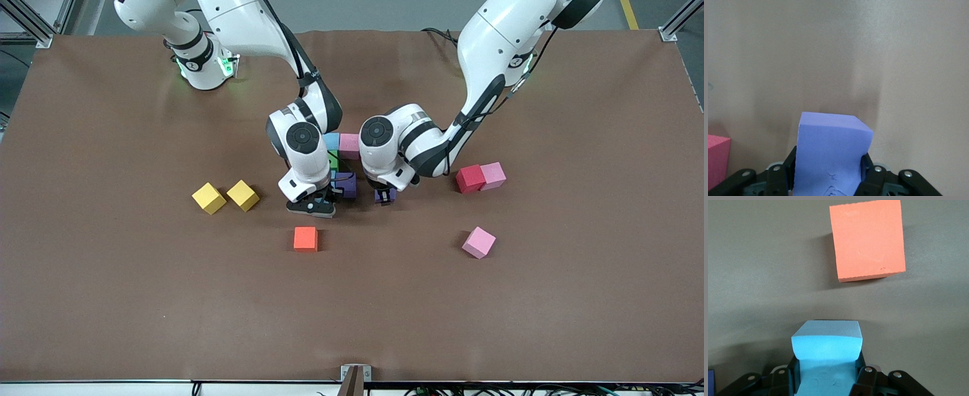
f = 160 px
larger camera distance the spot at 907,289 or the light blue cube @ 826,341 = The spot at 907,289
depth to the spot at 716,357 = 20.5 cm
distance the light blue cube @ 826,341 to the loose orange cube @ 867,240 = 9.2 cm
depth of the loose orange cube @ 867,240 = 13.3 cm
